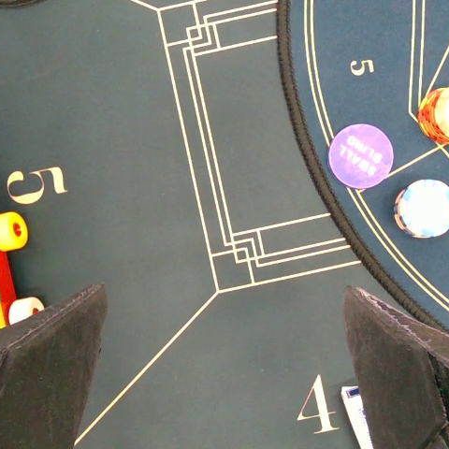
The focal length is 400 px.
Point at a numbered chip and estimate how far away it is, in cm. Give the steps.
Location: (425, 205)
Edges: (426, 180), (426, 238)
Apparent span = 238 - 180 = 58 px
True span ≈ 4.0 cm
Depth = focal length × true span / apparent span = 400 × 4.0 / 58 = 27.6 cm
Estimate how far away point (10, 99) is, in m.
0.306
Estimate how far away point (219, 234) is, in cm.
30.4
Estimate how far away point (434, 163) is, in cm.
29.8
